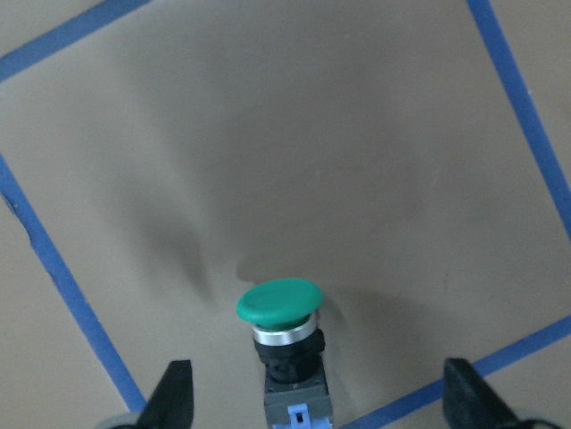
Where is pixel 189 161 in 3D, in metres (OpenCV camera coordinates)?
(-0.048, -0.025, 0.197)

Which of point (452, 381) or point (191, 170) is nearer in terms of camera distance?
point (452, 381)

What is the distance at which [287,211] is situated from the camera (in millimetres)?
201

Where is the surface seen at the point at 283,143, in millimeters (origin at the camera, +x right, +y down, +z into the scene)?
(-3, -34, 198)

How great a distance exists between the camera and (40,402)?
21.0 cm

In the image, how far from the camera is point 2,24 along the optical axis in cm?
18.7

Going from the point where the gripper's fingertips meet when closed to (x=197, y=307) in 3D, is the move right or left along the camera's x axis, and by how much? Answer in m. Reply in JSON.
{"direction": "left", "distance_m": 0.058}

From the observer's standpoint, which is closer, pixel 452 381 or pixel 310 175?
pixel 452 381

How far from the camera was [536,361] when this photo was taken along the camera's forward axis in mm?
215

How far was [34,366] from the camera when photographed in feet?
0.680

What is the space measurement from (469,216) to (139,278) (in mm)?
166

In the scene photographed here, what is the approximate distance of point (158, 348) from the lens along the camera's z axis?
0.208 m

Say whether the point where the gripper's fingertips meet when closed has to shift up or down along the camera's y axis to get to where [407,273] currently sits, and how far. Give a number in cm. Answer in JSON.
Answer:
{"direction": "up", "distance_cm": 2.9}

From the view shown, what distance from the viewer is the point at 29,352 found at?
0.677 feet

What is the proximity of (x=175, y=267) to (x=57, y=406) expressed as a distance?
0.095m

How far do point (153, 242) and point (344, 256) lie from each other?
0.094 m

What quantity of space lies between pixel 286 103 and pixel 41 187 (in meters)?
0.124

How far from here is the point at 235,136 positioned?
197mm

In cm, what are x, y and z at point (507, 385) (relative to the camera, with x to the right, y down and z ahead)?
(11.5, 9.0, 21.6)

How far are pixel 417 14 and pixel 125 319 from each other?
20.4 centimetres

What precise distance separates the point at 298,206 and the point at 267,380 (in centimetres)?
8.1

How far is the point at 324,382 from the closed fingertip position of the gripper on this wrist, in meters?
0.023

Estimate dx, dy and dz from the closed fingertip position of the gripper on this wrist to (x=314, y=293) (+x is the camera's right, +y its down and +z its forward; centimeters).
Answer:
(-0.1, -2.4, 2.1)

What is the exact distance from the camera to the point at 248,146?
19.8 centimetres
